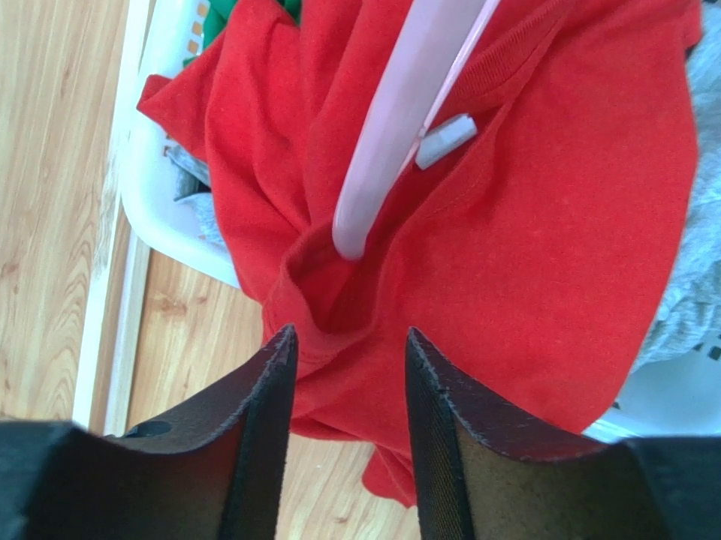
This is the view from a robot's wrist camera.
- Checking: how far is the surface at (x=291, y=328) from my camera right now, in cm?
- 13.7 centimeters
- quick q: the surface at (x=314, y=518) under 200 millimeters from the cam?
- no
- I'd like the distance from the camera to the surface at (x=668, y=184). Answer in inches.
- 7.6 inches
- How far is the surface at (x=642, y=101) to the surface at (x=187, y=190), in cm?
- 24.2 centimeters
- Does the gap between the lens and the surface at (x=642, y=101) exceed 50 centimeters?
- no
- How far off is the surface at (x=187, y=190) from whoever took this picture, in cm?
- 29.7 centimeters
